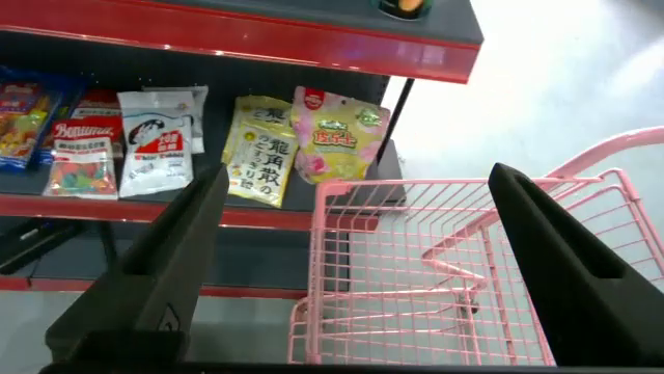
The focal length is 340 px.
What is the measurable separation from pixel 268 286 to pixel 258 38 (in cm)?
80.0

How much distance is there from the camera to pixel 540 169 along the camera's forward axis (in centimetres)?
167.3

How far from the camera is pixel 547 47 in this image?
7.009 ft

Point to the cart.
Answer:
(416,271)

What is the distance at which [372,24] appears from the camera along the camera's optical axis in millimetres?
335

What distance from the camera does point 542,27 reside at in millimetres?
2230

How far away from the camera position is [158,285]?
75 mm

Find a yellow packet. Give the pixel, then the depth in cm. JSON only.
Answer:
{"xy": [264, 156], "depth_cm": 71.6}

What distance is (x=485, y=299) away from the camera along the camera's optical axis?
1158 mm

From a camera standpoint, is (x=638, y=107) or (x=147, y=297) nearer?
(x=147, y=297)

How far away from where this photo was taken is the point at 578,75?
206.9cm

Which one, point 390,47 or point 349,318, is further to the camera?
point 349,318

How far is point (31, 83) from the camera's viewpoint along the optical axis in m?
0.717

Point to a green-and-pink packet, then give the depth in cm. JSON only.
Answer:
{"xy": [337, 135], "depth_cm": 62.5}

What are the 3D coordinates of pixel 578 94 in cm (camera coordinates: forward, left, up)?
(198.6, -147.3, 58.0)

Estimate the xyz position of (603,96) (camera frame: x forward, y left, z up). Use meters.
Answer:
(2.014, -1.643, 0.577)

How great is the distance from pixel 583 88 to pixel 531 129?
1.897 ft

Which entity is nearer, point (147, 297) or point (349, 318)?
point (147, 297)

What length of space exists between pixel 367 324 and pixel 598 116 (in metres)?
1.863

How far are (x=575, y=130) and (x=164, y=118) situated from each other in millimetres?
2049
